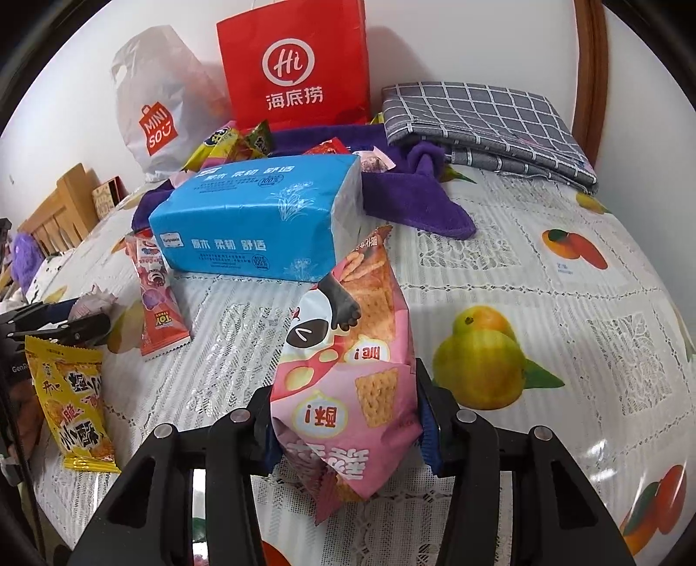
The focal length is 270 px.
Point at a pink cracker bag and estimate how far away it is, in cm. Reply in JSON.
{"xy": [348, 379], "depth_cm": 7.7}
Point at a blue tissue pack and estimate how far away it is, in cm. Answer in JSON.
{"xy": [257, 222], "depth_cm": 14.6}
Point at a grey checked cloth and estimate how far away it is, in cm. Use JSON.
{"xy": [487, 126], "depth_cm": 29.4}
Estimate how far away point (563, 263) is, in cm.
17.2
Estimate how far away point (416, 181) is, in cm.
19.4
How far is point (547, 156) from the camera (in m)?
0.26
